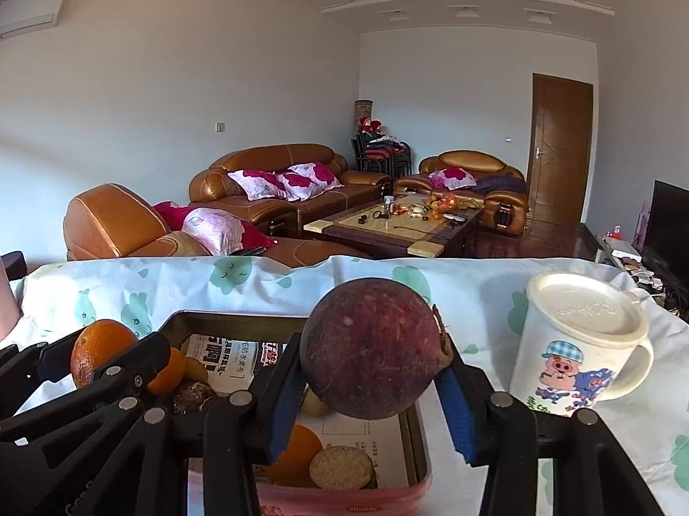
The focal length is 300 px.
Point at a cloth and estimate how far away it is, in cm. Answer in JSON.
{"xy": [501, 181], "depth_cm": 319.6}
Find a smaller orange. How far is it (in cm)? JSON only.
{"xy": [166, 382], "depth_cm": 16.5}
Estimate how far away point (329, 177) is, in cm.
308.4
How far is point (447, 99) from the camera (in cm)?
372.5
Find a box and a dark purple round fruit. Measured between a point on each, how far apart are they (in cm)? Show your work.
Box: at (377, 506), depth ≈ 10.8 cm
Dark purple round fruit: at (371, 348), depth ≈ 8.9 cm
Gap across the image ≈ 8.8 cm
Depth gap = 10.8 − 8.9 = 1.9 cm
Total distance = √(gap across the image² + depth gap²) = √(8.8² + 1.9²) = 9.0 cm
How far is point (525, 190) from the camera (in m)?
3.16
